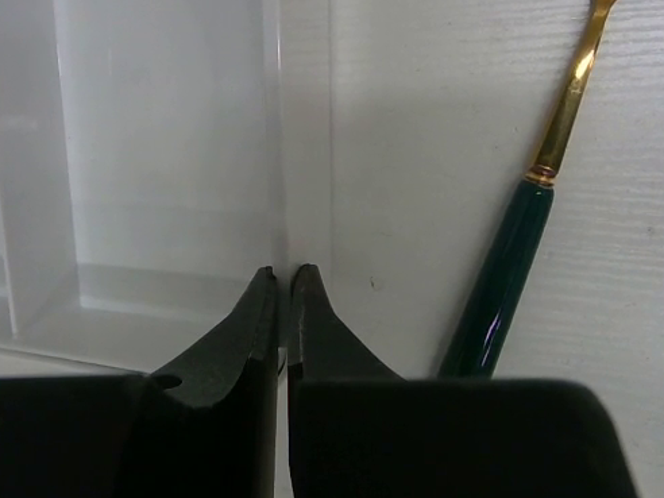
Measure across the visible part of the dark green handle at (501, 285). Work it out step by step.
True span ≈ 1.3 cm
Opposite edges: (478, 275), (520, 293)
Span in pixels = √((520 - 478)² + (293 - 275)²) = 46 px
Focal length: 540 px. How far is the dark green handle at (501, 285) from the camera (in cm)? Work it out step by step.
Distance from the camera = focal length · true span / span in pixels = 540 · 1.3 / 46 = 15.3 cm
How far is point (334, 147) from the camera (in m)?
0.171
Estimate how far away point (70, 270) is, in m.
0.214
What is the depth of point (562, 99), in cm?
14.5
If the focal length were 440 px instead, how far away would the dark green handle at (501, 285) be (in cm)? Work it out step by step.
Distance from the camera = focal length · true span / span in pixels = 440 · 1.3 / 46 = 12.4 cm
